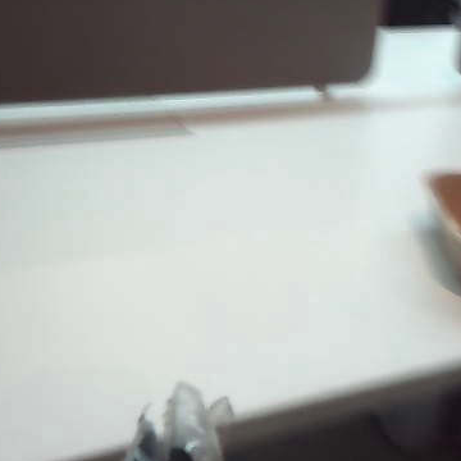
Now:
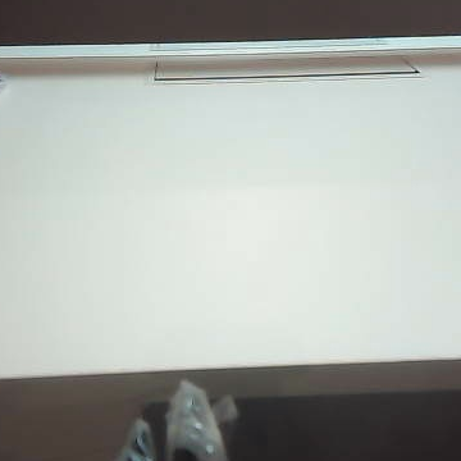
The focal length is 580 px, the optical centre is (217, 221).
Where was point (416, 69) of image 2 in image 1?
[185, 128]
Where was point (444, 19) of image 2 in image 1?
[210, 80]
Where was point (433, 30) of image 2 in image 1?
[201, 89]
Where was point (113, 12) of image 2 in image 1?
out of view
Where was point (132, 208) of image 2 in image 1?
out of view
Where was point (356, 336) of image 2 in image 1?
[111, 413]
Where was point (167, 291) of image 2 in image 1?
out of view
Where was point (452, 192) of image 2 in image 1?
[209, 251]
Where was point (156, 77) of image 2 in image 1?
out of view
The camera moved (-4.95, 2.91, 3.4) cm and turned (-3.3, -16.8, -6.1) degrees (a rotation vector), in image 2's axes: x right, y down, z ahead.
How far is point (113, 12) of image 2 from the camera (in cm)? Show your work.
Match in image 1: out of view, so can't triangulate
Depth ≈ 86.6 cm
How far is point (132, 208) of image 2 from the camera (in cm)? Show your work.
Match in image 1: out of view, so can't triangulate
Depth ≈ 47.8 cm
